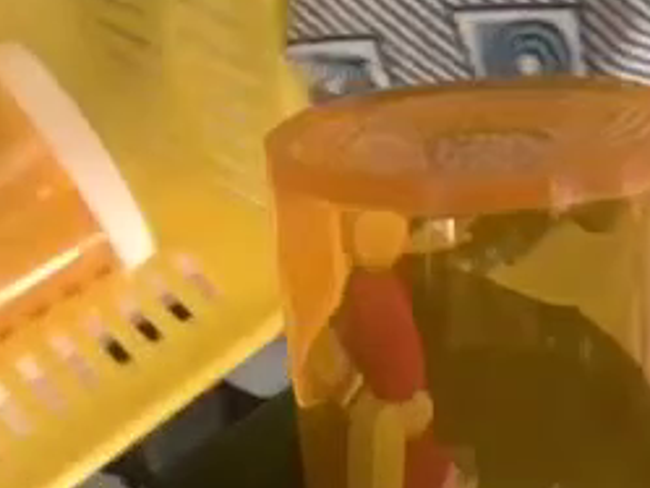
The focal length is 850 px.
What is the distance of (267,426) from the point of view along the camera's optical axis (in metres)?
0.089

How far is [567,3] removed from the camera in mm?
109

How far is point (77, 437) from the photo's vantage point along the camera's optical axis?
5.97 inches

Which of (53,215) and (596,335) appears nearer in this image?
(596,335)

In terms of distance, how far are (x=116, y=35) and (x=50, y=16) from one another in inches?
0.48

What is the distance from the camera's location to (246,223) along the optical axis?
0.173 metres

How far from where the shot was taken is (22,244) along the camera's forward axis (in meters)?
0.144

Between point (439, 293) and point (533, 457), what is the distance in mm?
17

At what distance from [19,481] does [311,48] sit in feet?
0.287

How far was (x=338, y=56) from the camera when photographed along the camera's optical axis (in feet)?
0.417

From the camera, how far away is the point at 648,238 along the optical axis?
67 mm

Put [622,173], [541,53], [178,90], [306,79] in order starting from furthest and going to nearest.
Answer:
[178,90] > [306,79] > [541,53] > [622,173]

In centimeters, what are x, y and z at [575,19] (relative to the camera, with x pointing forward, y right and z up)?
(10.9, 3.3, 2.9)

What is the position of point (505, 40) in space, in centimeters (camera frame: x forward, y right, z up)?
(11.4, 2.5, 2.8)

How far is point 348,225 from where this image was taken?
69mm

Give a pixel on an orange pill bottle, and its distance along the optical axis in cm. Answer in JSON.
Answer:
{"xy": [489, 421], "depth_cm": 6.9}

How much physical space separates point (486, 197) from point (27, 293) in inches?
4.09

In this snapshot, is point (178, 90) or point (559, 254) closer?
point (559, 254)
